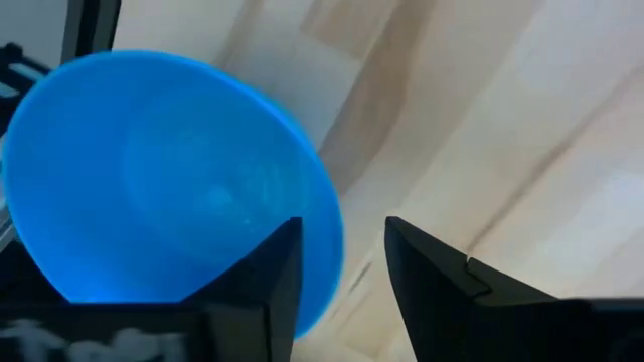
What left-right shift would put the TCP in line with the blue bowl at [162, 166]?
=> left by 8.2 centimetres
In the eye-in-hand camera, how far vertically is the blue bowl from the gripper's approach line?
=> up by 0.9 centimetres
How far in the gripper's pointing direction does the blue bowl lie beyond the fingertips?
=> 4.4 centimetres
